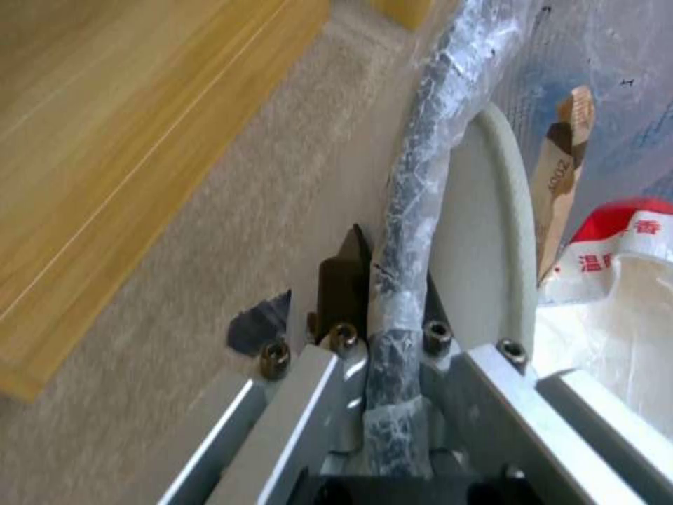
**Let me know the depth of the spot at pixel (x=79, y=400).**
Approx. 341 mm

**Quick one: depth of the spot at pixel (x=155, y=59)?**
Approx. 401 mm

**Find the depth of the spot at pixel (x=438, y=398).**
Approx. 100 mm

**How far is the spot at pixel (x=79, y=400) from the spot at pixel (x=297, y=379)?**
Approx. 366 mm

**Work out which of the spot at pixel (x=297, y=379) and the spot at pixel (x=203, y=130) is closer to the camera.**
The spot at pixel (x=297, y=379)

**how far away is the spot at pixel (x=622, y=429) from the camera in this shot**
Approx. 68 mm

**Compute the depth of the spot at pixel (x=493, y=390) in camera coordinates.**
Approx. 80 mm

